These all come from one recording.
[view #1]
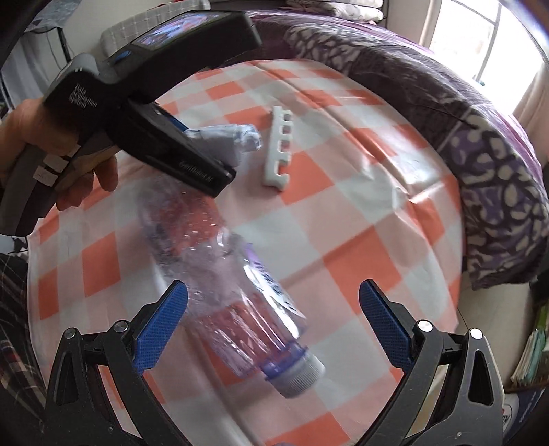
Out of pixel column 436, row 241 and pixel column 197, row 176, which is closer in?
Pixel column 197, row 176.
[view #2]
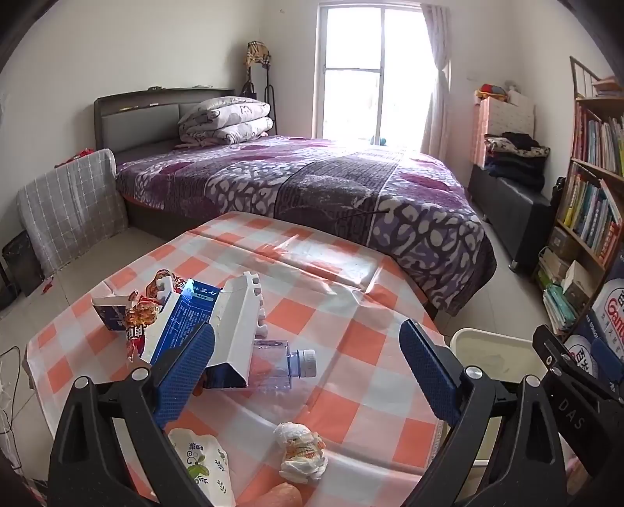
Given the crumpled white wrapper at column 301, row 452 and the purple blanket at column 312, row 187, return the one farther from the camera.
The purple blanket.
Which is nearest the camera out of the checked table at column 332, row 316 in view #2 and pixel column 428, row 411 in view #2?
Pixel column 428, row 411 in view #2.
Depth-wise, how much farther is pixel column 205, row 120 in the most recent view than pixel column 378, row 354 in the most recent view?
1123 mm.
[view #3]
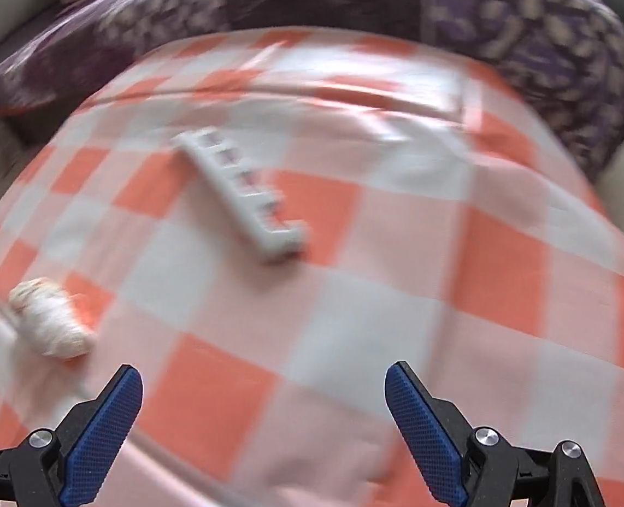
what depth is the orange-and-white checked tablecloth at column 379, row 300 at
150 mm.
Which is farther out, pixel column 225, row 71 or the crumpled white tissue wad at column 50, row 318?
Pixel column 225, row 71.
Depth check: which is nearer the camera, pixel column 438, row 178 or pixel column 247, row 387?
Pixel column 247, row 387.
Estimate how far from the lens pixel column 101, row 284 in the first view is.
142 mm.
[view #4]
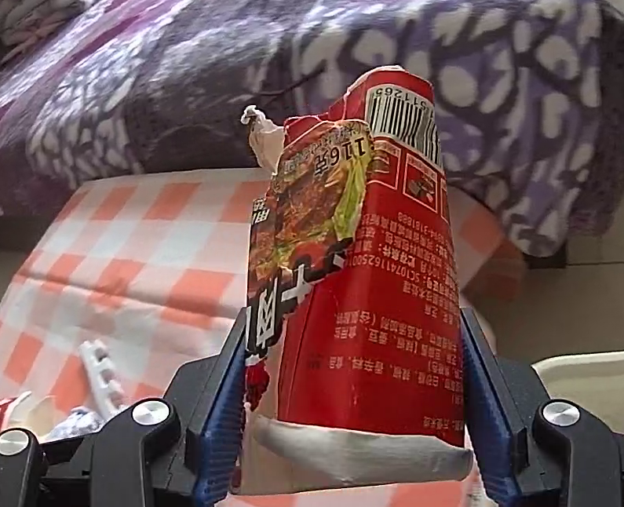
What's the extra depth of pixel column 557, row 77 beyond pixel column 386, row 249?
228 mm.
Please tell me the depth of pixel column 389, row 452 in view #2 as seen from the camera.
185 mm.
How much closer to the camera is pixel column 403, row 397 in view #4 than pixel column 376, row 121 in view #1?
172 mm.
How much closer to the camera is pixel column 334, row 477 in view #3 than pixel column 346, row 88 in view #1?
203 mm.
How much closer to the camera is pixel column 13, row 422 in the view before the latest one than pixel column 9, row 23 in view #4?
1358 mm.
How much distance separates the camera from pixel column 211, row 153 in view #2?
1229 mm.
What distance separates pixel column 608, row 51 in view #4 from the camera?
328 mm.
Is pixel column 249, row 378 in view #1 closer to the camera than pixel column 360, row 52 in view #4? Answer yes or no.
Yes.
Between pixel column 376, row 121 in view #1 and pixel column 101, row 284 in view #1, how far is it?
392 mm.
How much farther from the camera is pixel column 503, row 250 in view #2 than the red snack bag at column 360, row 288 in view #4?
923 mm.
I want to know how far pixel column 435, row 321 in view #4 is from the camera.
96 mm.
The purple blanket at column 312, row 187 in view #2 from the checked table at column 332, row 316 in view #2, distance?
366 mm.
